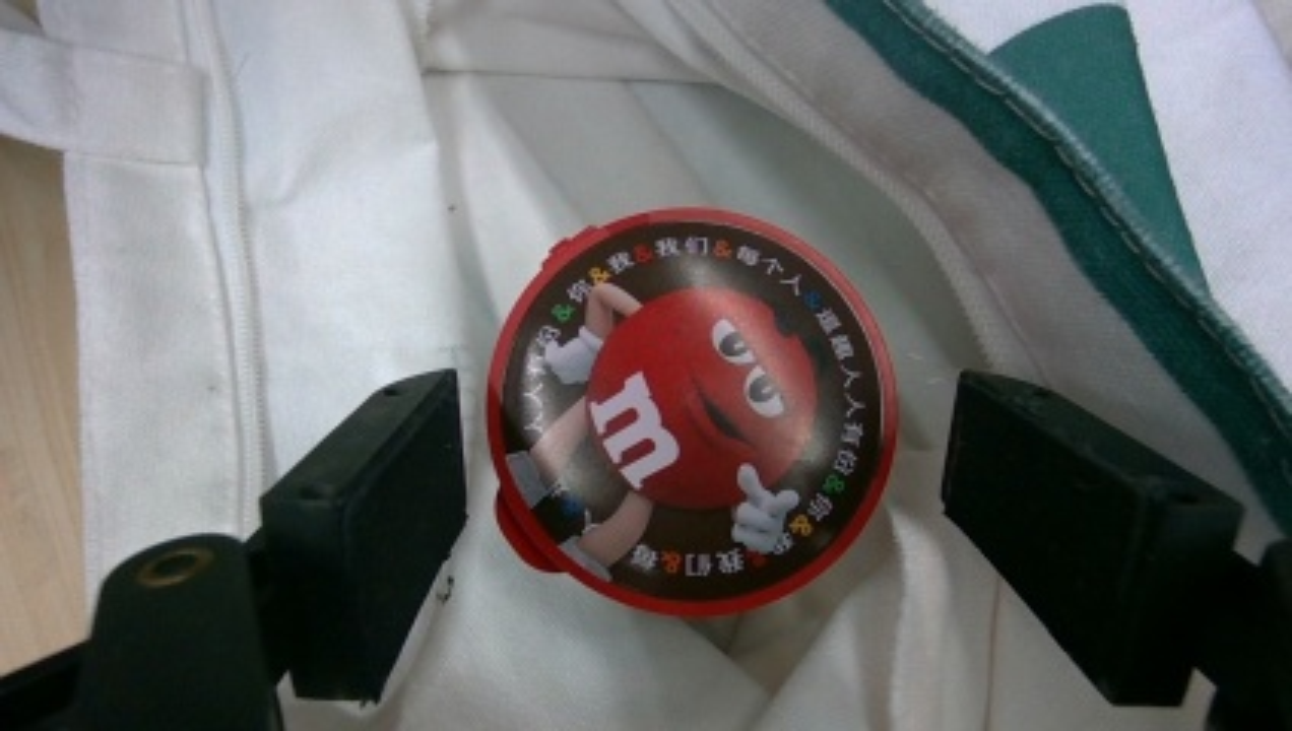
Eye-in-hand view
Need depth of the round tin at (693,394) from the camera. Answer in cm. 10.0
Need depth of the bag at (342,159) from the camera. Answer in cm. 17.0
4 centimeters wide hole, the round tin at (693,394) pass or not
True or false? false
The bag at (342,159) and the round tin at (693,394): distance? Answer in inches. 4.9
